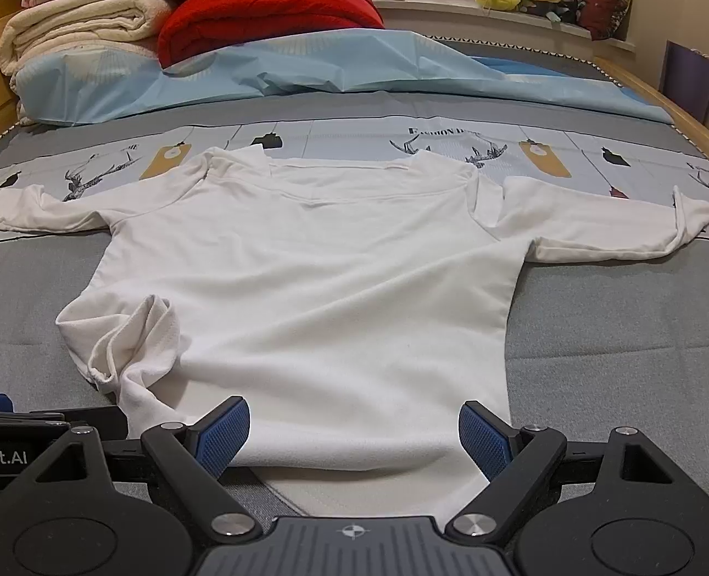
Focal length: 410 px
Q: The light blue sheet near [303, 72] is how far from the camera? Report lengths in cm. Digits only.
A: 80.8
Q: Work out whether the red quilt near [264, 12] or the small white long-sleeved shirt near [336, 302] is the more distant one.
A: red quilt
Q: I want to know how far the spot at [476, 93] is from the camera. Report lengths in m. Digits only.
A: 0.797
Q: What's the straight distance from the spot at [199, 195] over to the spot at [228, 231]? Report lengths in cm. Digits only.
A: 10.7
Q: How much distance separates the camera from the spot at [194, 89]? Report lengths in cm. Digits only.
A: 84.3
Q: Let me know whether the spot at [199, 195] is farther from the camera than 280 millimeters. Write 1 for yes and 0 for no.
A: 1
